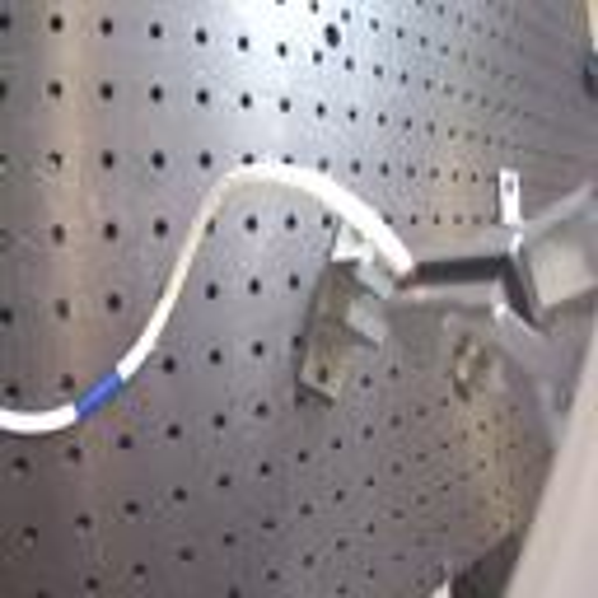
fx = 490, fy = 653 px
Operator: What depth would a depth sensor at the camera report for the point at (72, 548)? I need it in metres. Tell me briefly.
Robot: Approximately 0.198 m.
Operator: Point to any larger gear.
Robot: The camera can't see the larger gear from here.
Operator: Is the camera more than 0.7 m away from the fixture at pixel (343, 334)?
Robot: no
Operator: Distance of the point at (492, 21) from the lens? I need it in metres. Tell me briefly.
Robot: The point at (492, 21) sits about 0.387 m away.
